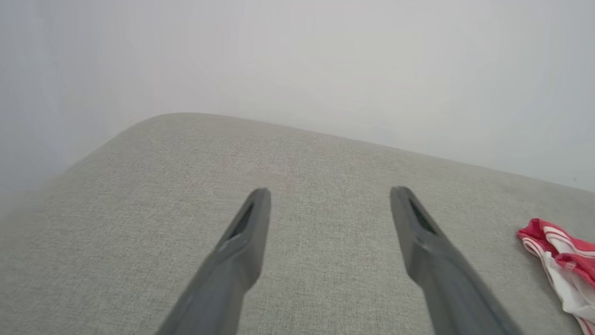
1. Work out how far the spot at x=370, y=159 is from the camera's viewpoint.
Maybe 16.8 inches.
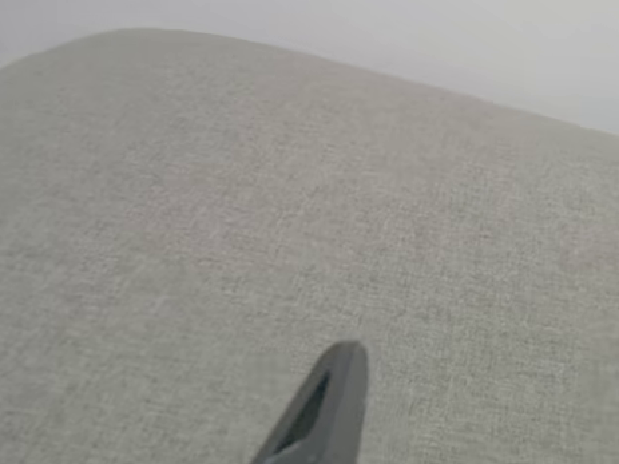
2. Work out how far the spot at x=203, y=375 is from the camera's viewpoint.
Maybe 8.6 inches.
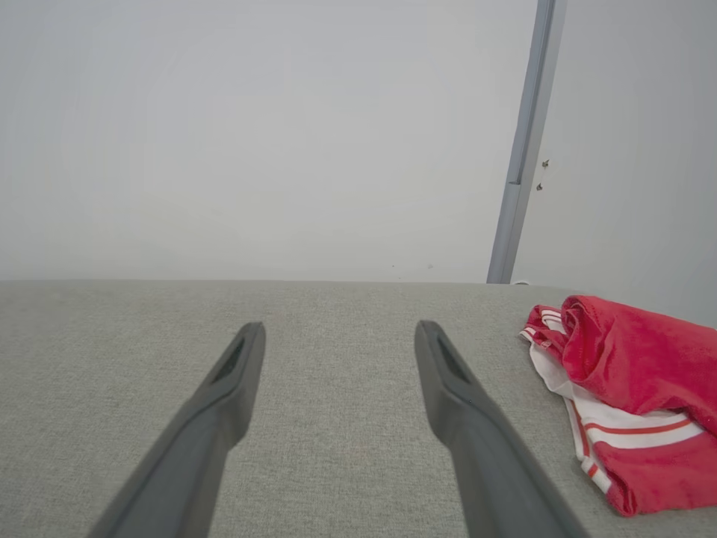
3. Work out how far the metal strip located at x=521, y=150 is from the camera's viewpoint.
Maybe 24.9 inches.
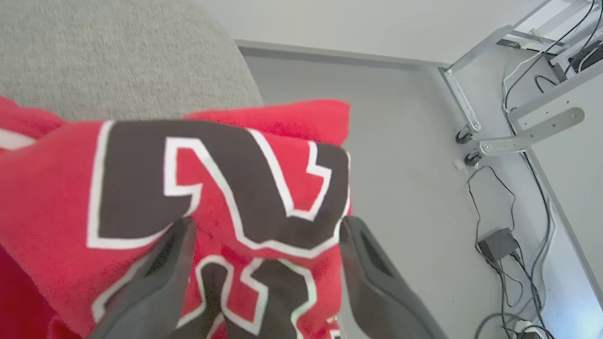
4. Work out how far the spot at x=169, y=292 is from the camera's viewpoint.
Maybe 3.1 inches.
